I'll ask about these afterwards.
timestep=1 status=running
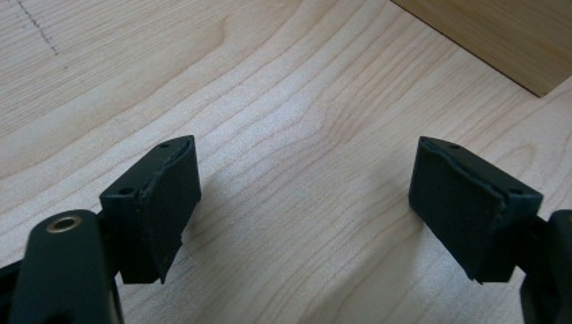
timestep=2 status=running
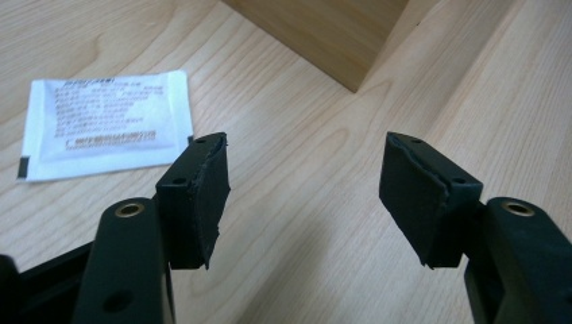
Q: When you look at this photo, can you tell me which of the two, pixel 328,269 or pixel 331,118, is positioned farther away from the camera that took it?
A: pixel 331,118
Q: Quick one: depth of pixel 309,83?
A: 16.3 centimeters
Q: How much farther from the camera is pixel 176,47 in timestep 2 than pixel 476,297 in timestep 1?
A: 7.1 centimeters
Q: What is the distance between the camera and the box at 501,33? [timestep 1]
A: 11.6 centimeters
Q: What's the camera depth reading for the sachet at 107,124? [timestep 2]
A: 12.8 centimeters
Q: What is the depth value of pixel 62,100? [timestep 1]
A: 11.7 centimeters
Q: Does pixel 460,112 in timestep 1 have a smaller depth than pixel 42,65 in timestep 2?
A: yes
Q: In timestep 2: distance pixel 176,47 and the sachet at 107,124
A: 5.9 centimeters
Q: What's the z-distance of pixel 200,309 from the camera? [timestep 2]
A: 10.7 centimeters
